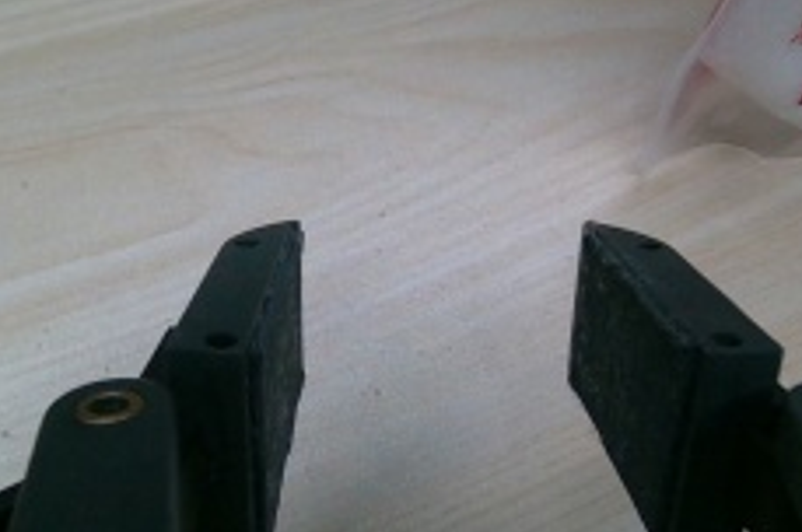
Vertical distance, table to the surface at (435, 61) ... 0.0 in
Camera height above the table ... 5.1 in
